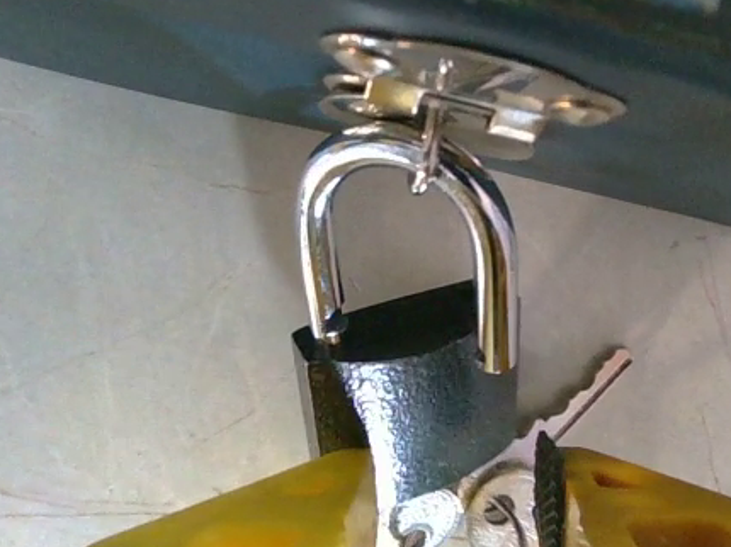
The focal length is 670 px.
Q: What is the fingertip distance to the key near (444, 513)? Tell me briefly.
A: Roughly 0.020m.
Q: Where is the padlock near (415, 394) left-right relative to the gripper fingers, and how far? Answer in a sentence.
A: That's 0.006m left.
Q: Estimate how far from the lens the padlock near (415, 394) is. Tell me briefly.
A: Maybe 0.087m.
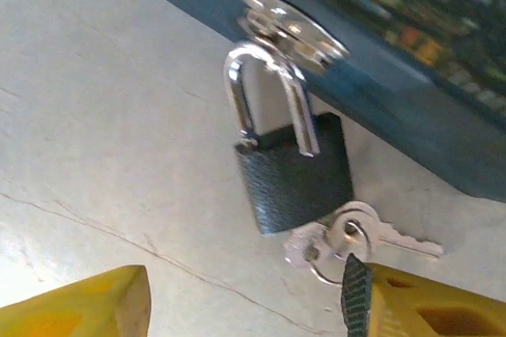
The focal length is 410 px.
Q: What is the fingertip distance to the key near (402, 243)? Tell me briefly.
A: Roughly 0.066m.
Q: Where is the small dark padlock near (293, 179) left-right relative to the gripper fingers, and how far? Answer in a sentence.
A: That's 0.013m right.
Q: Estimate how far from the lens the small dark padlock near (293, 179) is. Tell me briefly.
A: Maybe 0.116m.
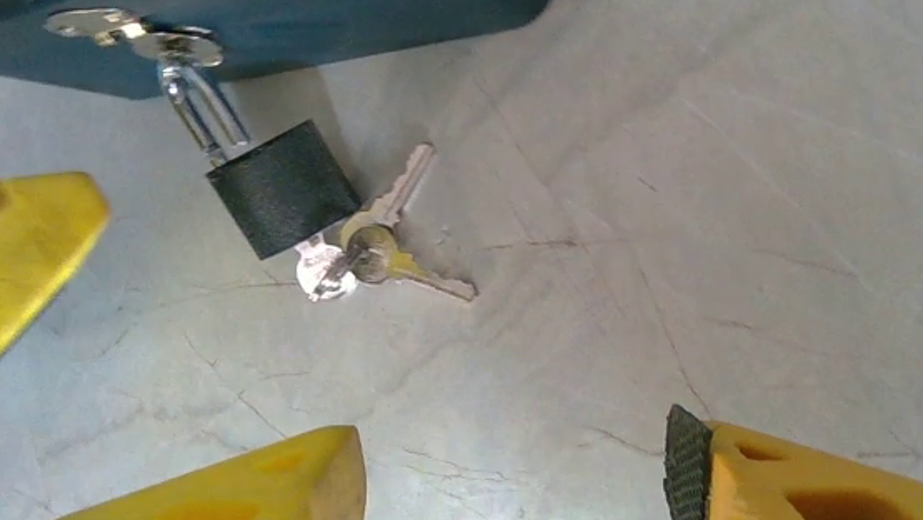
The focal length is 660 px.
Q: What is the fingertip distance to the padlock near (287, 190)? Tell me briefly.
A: Roughly 0.111m.
